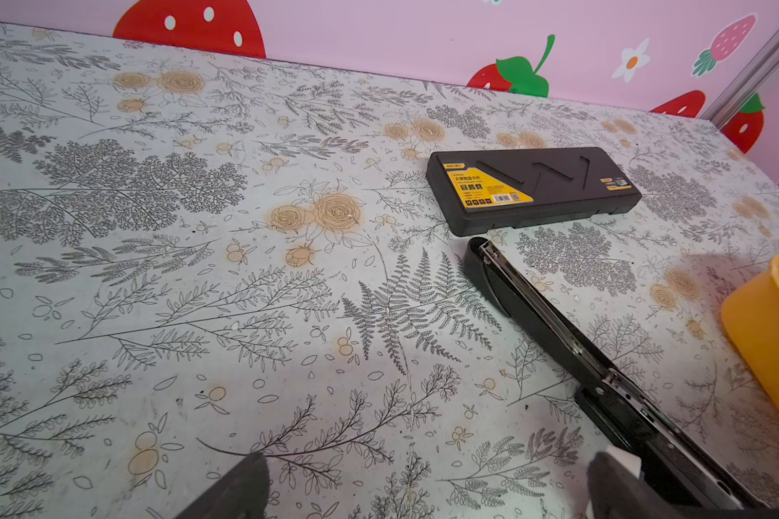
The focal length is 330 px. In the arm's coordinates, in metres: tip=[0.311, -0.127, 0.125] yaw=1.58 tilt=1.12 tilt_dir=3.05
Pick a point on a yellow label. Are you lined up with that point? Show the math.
Yellow label: pixel (481, 192)
Spot straight below the gripper: (383, 507)
Offset right in the picture ≈ 0.072 m
Offset up in the picture ≈ 0.238 m
Picture right, in the arm's axes = (cos(yaw), sin(yaw)) = (cos(1.58), sin(1.58)) = (-0.009, 1.000)
Picture up, in the arm's axes = (-sin(yaw), cos(yaw)) = (-1.000, -0.009)
Move = offset right × picture right + offset up × picture up = 0.072 × (-0.009, 1.000) + 0.238 × (-1.000, -0.009) = (-0.239, 0.070) m
New position = tip + move = (0.311, -0.127) + (-0.239, 0.070) = (0.072, -0.057) m
Distance to move = √((-0.239)² + 0.070²) = 0.249 m
Lined up (within 0.02 m)? 0.249 ≥ 0.02, so no
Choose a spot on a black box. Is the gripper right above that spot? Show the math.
Black box: pixel (520, 188)
Spot straight below the gripper: (383, 507)
Offset right in the picture ≈ 0.116 m
Offset up in the picture ≈ 0.257 m
Picture right, in the arm's axes = (cos(yaw), sin(yaw)) = (cos(1.58), sin(1.58)) = (-0.009, 1.000)
Picture up, in the arm's axes = (-sin(yaw), cos(yaw)) = (-1.000, -0.009)
Move = offset right × picture right + offset up × picture up = 0.116 × (-0.009, 1.000) + 0.257 × (-1.000, -0.009) = (-0.258, 0.114) m
New position = tip + move = (0.311, -0.127) + (-0.258, 0.114) = (0.053, -0.013) m
Distance to move = √((-0.258)² + 0.114²) = 0.282 m
Lined up (within 0.02 m)? 0.282 ≥ 0.02, so no
